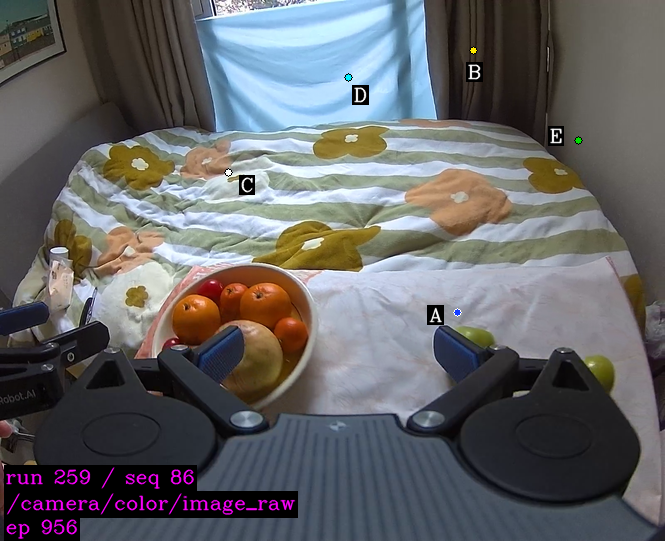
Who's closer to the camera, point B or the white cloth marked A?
the white cloth marked A
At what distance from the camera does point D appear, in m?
1.309 m
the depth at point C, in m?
1.053 m
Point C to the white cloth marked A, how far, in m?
0.968 m
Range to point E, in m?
0.864 m
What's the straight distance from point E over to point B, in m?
0.575 m
